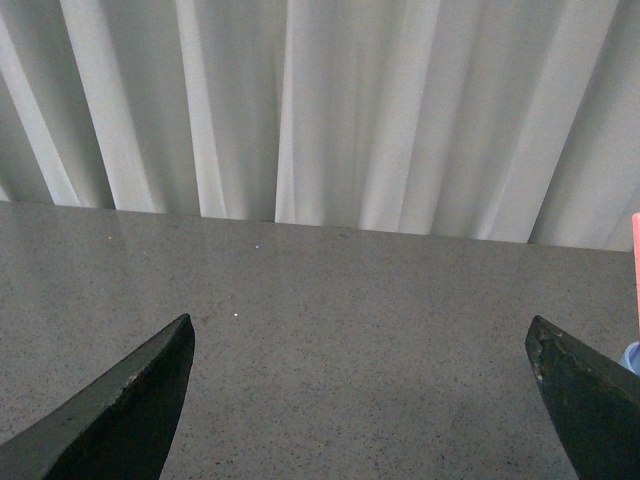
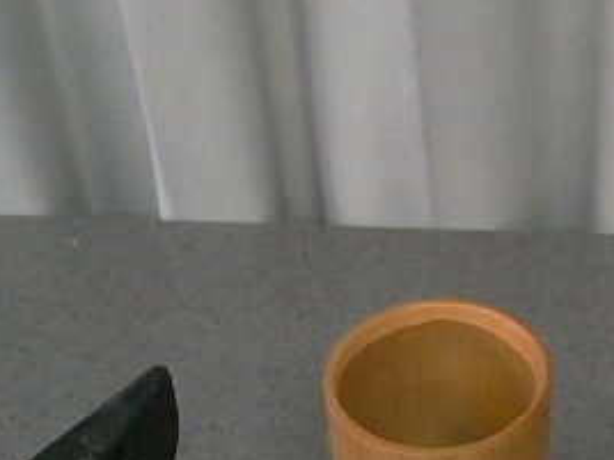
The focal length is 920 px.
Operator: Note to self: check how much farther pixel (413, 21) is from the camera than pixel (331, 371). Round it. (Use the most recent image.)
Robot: 0.22 m, approximately.
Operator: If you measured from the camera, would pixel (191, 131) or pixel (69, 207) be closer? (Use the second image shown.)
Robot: That would be pixel (191, 131).
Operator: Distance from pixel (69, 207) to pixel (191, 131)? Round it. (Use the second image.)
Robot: The distance is about 0.15 m.
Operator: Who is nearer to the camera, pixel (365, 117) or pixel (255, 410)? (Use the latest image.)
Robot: The nearer one is pixel (255, 410).
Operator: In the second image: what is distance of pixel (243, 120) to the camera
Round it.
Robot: Somewhere near 0.64 m.
